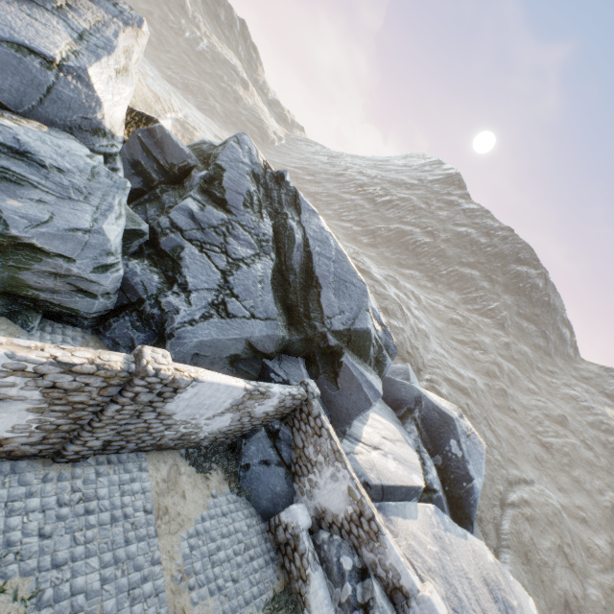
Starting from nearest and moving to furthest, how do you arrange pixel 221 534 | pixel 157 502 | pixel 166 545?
pixel 166 545 < pixel 157 502 < pixel 221 534

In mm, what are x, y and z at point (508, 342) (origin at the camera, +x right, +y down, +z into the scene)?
(42182, 7314, 64125)

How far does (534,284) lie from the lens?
79500 millimetres

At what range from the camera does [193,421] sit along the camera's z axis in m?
8.14

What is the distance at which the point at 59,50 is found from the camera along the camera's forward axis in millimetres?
9492

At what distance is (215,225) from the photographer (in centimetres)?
1195

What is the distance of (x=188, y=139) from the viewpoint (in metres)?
65.6

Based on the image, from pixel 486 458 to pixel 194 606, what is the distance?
33.8 m

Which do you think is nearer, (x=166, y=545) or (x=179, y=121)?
(x=166, y=545)

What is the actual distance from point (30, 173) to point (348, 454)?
12976 mm

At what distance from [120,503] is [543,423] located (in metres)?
60.0

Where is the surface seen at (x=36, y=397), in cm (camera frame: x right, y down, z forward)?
(-449, 151, 511)

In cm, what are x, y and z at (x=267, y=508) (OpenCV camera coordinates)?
(-125, 636, 967)

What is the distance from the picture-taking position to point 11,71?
8.55 m

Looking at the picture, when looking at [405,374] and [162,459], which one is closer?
[162,459]

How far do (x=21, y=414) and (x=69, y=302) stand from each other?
4.10m

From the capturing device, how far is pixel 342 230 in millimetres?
73438

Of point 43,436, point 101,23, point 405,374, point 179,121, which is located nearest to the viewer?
point 43,436

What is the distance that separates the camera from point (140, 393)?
6.05 meters

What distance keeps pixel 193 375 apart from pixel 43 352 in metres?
2.74

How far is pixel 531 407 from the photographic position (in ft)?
167

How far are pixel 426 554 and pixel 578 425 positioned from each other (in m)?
62.9

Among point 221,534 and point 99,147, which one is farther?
point 99,147
